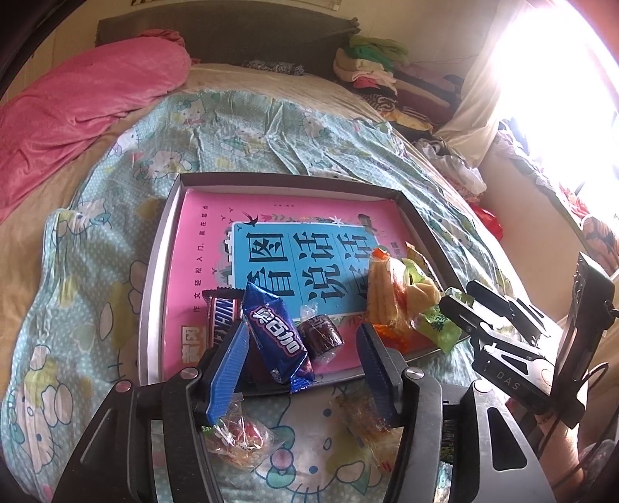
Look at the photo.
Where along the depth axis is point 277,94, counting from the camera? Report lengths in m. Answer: ~0.672 m
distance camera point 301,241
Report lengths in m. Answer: ~0.249 m
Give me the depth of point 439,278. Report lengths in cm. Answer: ~25.6 cm
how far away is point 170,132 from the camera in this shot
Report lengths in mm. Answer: ~350 mm
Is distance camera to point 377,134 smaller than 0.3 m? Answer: Nope
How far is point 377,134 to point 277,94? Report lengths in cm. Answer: ~39.4 cm
